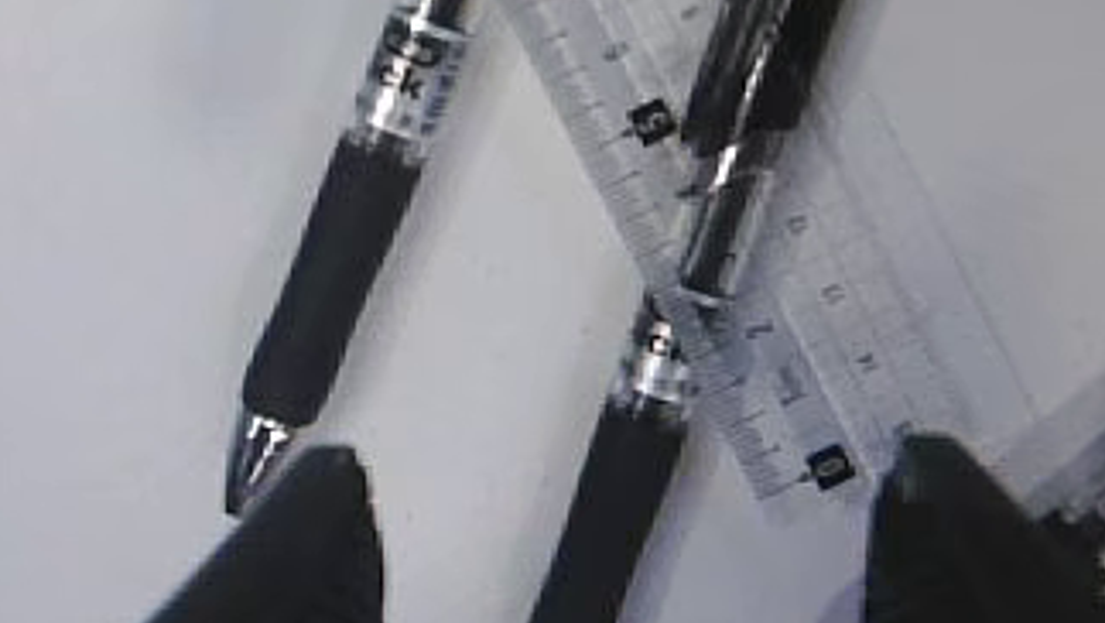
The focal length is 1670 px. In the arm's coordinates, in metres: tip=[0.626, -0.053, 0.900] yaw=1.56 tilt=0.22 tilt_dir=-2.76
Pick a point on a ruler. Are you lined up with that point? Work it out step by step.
Ruler: at (620, 5)
Spot straight below the gripper: (666, 162)
Error right in the picture ≈ -0.005 m
Error up in the picture ≈ 0.020 m
Picture right, in the arm's axes = (cos(yaw), sin(yaw)) = (cos(1.56), sin(1.56)) = (0.011, 1.000)
Picture up, in the arm's axes = (-sin(yaw), cos(yaw)) = (-1.000, 0.011)
Move = error right × picture right + error up × picture up = -0.005 × (0.011, 1.000) + 0.020 × (-1.000, 0.011) = (-0.020, -0.005) m
Target = tip + move = (0.626, -0.053) + (-0.020, -0.005) = (0.606, -0.058) m
Length of the move = √((-0.020)² + (-0.005)²) = 0.021 m
Lined up (within 0.02 m)? 0.021 ≥ 0.02, so no
